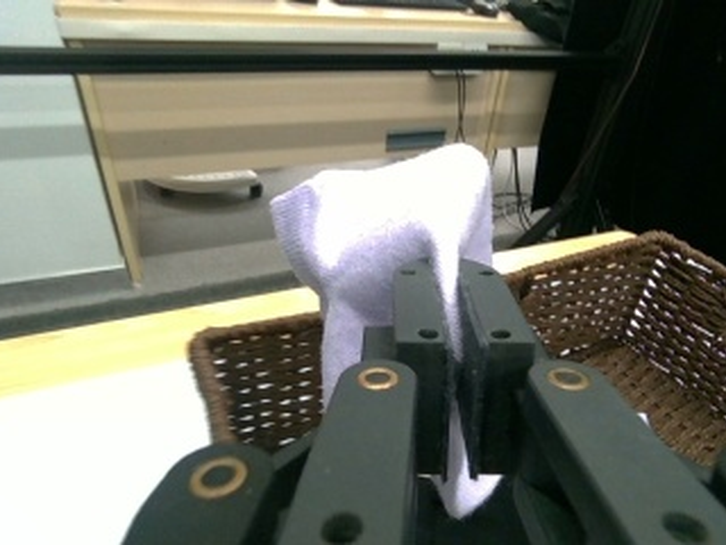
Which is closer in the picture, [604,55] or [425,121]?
[604,55]

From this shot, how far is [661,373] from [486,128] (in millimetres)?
1382

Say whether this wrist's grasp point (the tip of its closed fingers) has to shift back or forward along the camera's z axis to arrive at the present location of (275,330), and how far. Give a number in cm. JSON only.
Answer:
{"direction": "forward", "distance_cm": 17.5}

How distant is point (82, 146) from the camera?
4.084 feet

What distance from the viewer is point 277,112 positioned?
1392 millimetres

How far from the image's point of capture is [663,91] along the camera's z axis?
136.6 centimetres

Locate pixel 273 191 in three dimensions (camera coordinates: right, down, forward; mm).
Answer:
(-360, -327, 2023)

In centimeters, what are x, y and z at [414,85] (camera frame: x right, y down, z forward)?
(15.6, -56.8, 148.5)

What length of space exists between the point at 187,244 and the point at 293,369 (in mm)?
1494

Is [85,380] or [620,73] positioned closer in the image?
[85,380]

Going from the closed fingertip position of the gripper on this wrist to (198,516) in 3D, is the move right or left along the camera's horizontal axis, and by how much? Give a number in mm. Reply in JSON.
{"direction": "left", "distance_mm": 33}

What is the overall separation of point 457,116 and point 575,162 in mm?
418

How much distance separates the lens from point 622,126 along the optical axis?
1420mm

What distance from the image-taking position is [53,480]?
1.074ft

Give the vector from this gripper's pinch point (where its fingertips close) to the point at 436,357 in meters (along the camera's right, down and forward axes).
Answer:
(-0.004, 0.006, -0.035)

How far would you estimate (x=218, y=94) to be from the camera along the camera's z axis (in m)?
1.315

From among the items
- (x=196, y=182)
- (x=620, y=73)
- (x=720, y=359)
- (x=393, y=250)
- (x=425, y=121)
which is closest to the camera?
(x=393, y=250)

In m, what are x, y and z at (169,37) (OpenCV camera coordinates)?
(-0.454, -0.552, 1.178)

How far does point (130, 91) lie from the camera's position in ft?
4.068

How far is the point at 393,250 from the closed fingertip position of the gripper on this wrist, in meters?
0.019

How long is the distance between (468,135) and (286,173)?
0.867 metres

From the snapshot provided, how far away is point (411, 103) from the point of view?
1516mm

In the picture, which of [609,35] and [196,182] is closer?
[609,35]

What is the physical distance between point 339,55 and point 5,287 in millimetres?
1084

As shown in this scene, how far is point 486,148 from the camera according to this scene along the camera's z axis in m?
1.710

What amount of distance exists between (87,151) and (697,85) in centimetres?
160.3

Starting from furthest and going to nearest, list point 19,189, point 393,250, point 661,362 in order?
point 19,189
point 661,362
point 393,250
